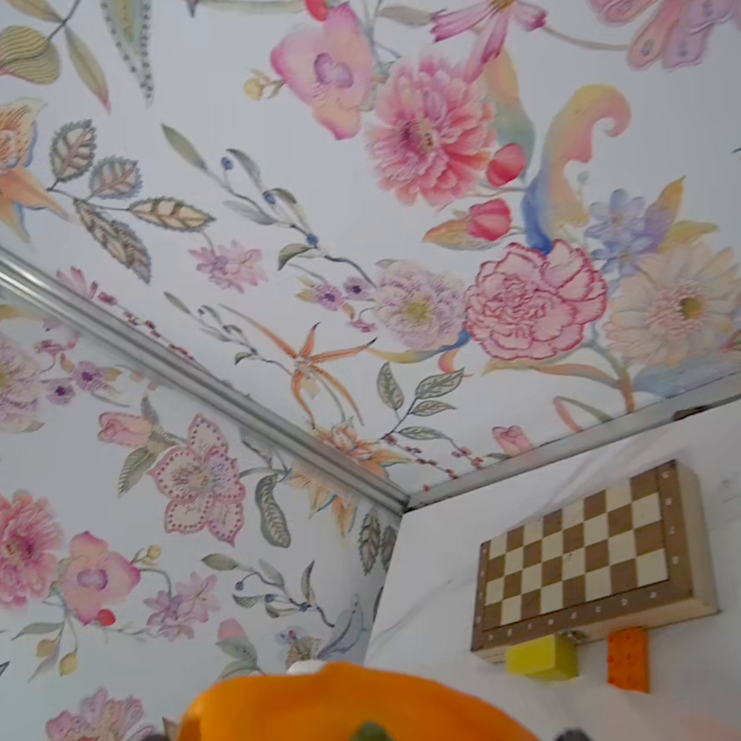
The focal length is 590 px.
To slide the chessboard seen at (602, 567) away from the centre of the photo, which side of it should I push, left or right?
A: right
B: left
B

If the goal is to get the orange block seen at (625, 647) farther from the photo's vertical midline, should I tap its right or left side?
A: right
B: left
B

